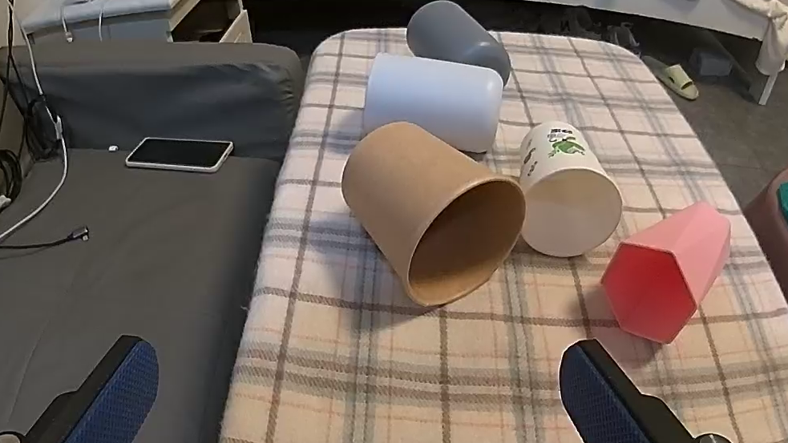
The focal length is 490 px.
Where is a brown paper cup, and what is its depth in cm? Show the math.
Location: (470, 234)
Opposite edges: (343, 173), (502, 262)
Size in the image = sqrt((502 - 343)^2 + (262 - 173)^2) = 182 px
Physical size: about 11.5 cm
Depth = focal length * physical size / size in the image = 490 * 11.5 / 182 = 31.0 cm
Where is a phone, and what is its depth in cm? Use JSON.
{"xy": [167, 155], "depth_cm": 71.2}
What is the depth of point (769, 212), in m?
0.409
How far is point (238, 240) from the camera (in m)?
0.606
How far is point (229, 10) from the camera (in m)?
1.238
